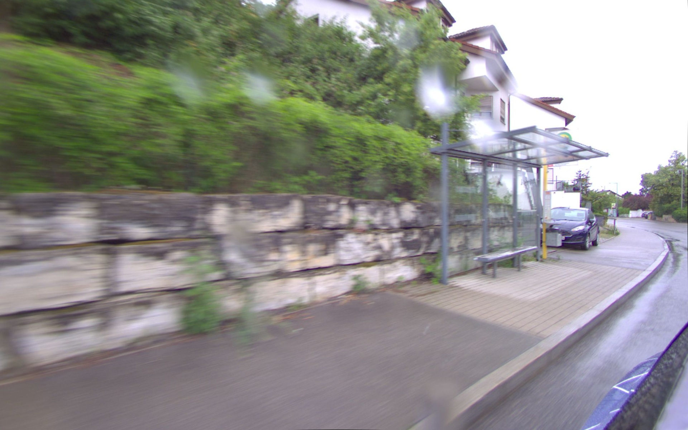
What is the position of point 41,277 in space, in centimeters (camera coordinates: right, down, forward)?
(-251, 54, 300)

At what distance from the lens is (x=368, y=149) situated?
6.08 metres

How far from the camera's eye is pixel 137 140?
3.81 metres

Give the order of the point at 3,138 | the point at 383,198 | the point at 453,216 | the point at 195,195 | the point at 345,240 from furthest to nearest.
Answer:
the point at 453,216
the point at 383,198
the point at 345,240
the point at 195,195
the point at 3,138

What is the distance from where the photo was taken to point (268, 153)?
5.22 m

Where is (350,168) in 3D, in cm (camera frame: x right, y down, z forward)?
(19, -70, 606)

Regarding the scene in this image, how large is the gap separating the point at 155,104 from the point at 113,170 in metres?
0.87

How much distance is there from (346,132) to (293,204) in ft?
5.77

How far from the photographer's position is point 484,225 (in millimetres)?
8301

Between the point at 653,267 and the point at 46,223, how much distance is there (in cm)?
1174

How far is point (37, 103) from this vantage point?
334 cm

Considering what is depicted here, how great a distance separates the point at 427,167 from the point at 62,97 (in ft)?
19.7

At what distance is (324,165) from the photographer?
590cm

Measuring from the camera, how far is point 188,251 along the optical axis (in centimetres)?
378

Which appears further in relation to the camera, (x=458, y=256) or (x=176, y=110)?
(x=458, y=256)

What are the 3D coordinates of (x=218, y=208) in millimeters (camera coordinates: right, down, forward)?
(-1422, -30, 4193)

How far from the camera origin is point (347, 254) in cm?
525

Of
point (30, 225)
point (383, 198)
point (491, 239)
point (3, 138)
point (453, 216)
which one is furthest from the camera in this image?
point (491, 239)

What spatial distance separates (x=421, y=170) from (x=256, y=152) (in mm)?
3729

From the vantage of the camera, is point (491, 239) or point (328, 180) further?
point (491, 239)

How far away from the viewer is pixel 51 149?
354 centimetres

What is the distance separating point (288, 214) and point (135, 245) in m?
1.86

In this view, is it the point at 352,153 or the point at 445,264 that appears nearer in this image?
the point at 352,153
